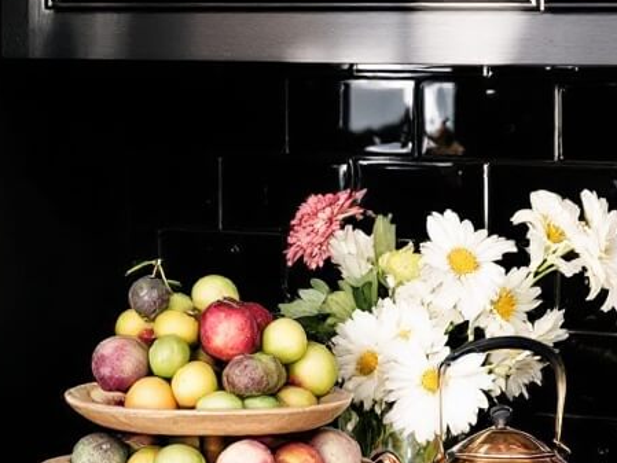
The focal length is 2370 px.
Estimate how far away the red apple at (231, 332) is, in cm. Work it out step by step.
Endpoints: (199, 325), (264, 325)
Physical span ≈ 5.9 cm
Apparent span = 264 − 199 = 65 px
Distance = focal length × physical span ÷ apparent span = 2370 × 5.9 ÷ 65 = 215.1 cm
